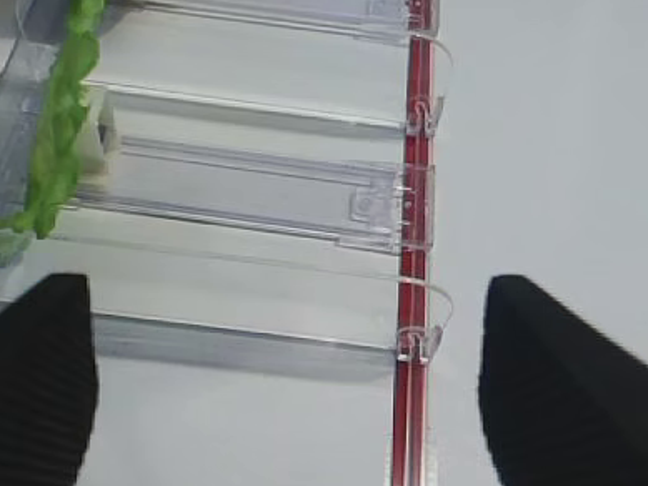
As seen by the hand camera, should the hand move up or down to line up on the red strip?
Down
Work out how far left or right the red strip is from the claw. (in mm)
Right 43 mm
How far in the gripper's pointing direction does the red strip lie beyond the fingertips in mm?
136 mm
